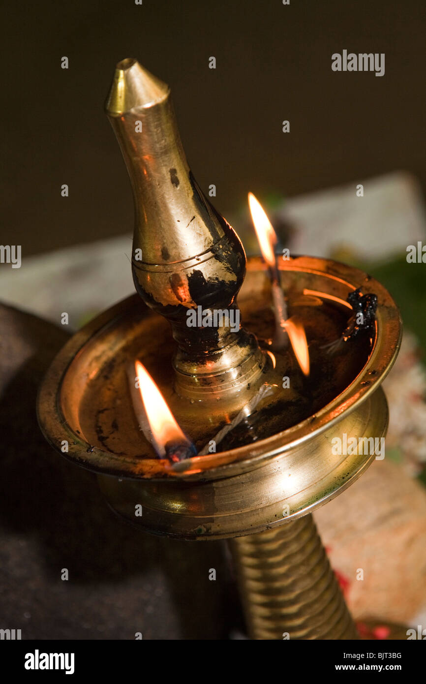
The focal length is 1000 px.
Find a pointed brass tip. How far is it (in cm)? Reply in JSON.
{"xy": [134, 88], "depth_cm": 32.7}
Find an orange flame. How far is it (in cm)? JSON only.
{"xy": [157, 412], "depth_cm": 35.2}
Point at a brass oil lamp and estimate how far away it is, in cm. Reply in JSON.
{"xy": [222, 383], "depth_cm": 38.2}
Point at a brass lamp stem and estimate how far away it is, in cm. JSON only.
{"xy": [290, 585], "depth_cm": 42.9}
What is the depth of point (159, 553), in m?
0.500
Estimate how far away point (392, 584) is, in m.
0.548
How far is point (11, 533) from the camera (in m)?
0.453
